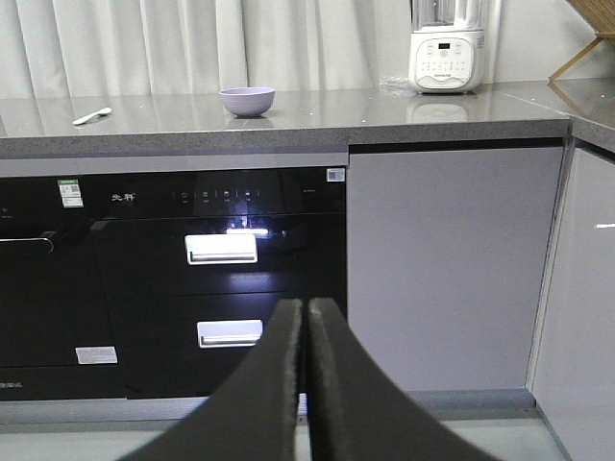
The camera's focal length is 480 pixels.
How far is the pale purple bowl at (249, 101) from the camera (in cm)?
109.7
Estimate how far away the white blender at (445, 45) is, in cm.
132.8
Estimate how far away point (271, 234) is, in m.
1.11
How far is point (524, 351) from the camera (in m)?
1.22
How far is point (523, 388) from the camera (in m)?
1.27
